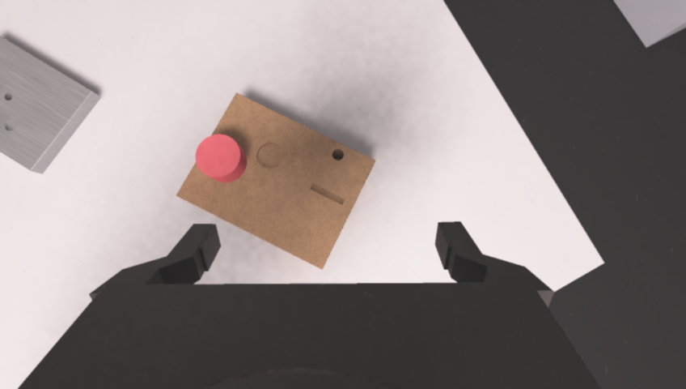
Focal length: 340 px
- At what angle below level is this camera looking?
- 81 deg
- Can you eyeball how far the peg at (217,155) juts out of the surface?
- 2.5 cm
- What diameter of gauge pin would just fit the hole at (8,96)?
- 0.8 cm
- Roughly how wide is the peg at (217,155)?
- 4.0 cm
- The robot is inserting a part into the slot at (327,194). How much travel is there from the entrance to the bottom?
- 0.3 cm
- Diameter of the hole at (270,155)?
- 2.6 cm
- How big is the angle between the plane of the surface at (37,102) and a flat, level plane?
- 0 deg
